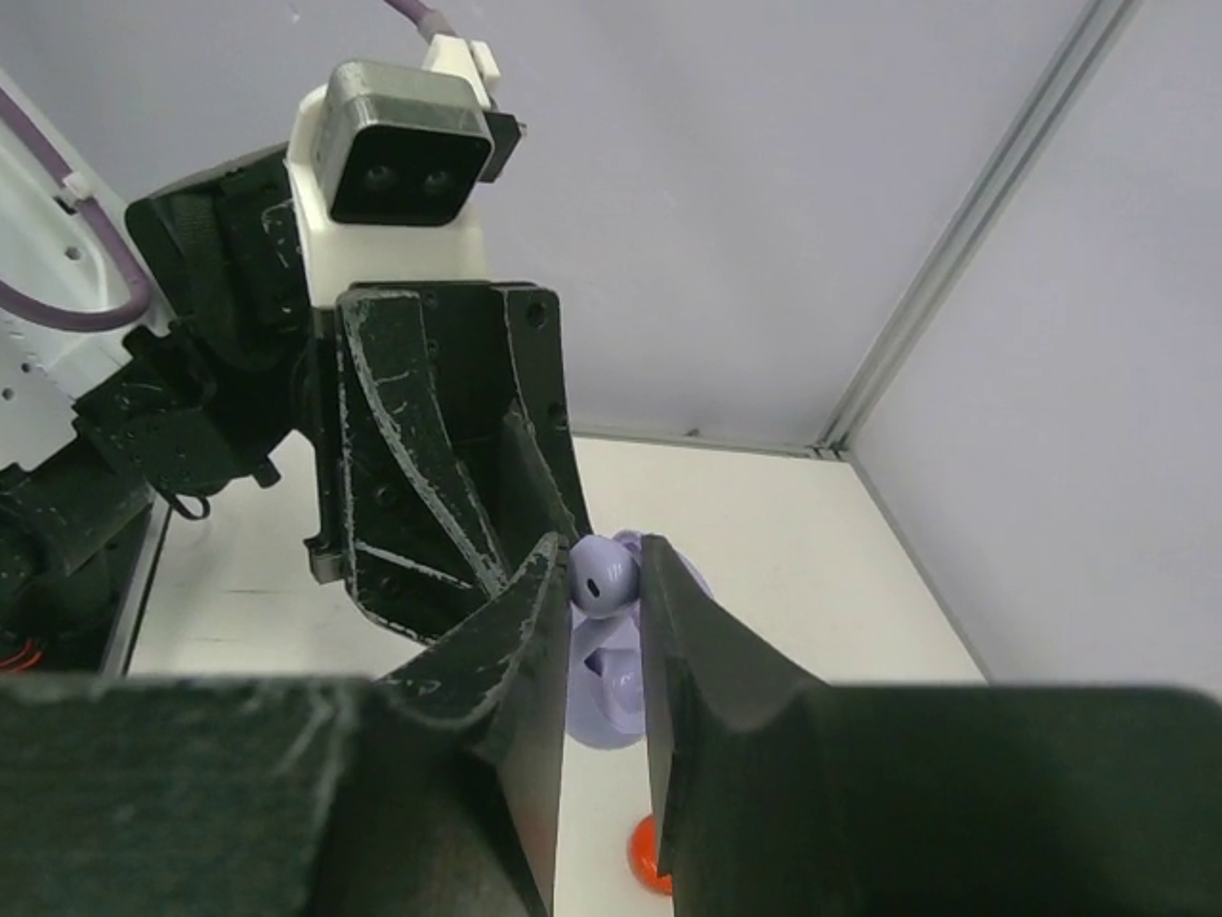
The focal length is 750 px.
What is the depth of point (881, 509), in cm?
85.6
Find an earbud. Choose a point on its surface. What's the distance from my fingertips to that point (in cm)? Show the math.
Where the fingertips would meet: at (606, 552), depth ≈ 14.9 cm
Earbud: at (604, 574), depth ≈ 14.1 cm
Forward = object depth − fingertip depth = 14.1 − 14.9 = -0.8 cm
Right of the fingertips ≈ 0.0 cm
Down from the fingertips ≈ 0.3 cm
Distance = √(forward² + right² + down²) = √((-0.8)² + 0.0² + 0.3²) = 0.9 cm
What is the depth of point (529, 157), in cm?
65.3
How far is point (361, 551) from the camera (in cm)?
22.6
